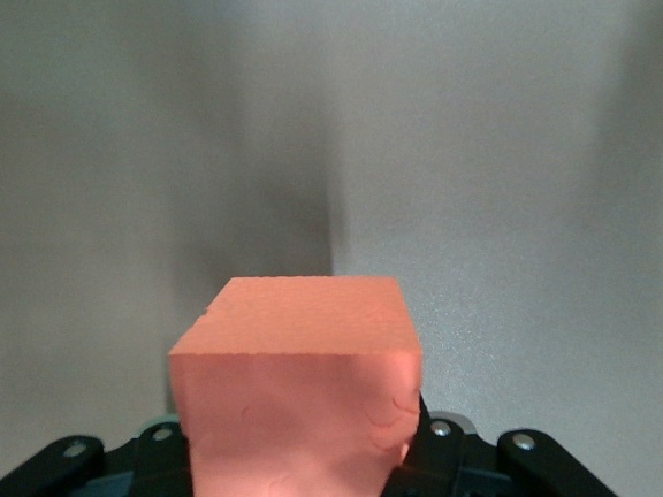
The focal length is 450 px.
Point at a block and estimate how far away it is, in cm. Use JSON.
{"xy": [296, 375], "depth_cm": 10.8}
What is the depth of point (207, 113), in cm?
22.5
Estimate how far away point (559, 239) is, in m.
0.24
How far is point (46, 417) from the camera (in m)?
0.23
